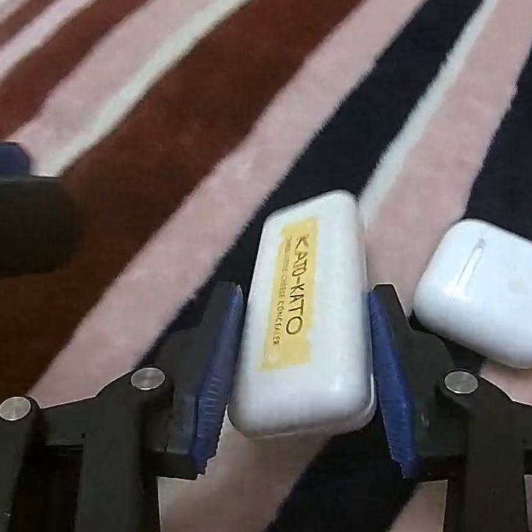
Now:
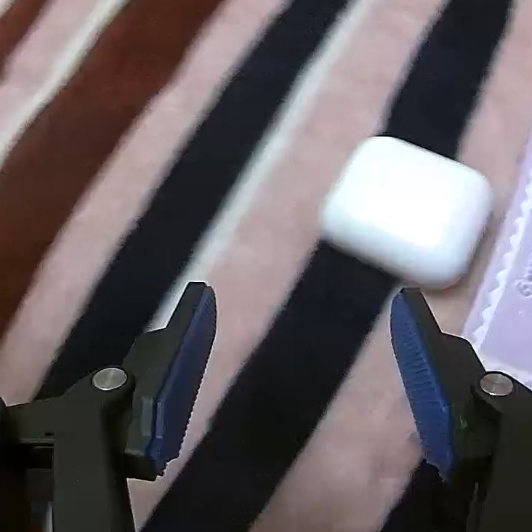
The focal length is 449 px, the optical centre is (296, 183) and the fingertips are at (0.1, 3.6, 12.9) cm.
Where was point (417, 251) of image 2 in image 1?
[510, 331]
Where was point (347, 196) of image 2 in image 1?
[441, 277]
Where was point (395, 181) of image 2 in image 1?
[487, 263]
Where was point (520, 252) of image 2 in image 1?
out of view
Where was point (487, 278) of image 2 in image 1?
out of view
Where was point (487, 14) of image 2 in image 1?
out of view
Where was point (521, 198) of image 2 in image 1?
out of view
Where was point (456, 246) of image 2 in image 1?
out of view
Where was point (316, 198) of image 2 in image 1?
[407, 278]
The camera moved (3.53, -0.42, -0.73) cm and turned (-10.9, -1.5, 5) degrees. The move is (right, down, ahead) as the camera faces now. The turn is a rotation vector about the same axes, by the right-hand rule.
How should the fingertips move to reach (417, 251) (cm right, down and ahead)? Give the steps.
In image 1: (510, 331)
Lens distortion: too large to triangulate
Depth by eye: about 13.0 cm
Right of the camera = (x - centre x) * depth / focal length = (417 - 296) * 13.0 / 449 = 3.5 cm
Down from the camera = (y - centre y) * depth / focal length = (251 - 183) * 13.0 / 449 = 2.0 cm
From the fingertips = (right, down, depth) - fingertips = (3.5, 2.0, 13.0) - (0.1, 3.6, 12.9) = (3.4, -1.6, 0.1) cm
Would the fingertips close on that exact spot? maybe
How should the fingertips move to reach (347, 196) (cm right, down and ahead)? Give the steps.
In image 1: (441, 277)
Lens distortion: too large to triangulate
Depth by eye: about 14.3 cm
Right of the camera = (x - centre x) * depth / focal length = (347 - 296) * 14.3 / 449 = 1.6 cm
Down from the camera = (y - centre y) * depth / focal length = (196 - 183) * 14.3 / 449 = 0.4 cm
From the fingertips = (right, down, depth) - fingertips = (1.6, 0.4, 14.3) - (0.1, 3.6, 12.9) = (1.5, -3.2, 1.4) cm
Would the fingertips close on that exact spot? no
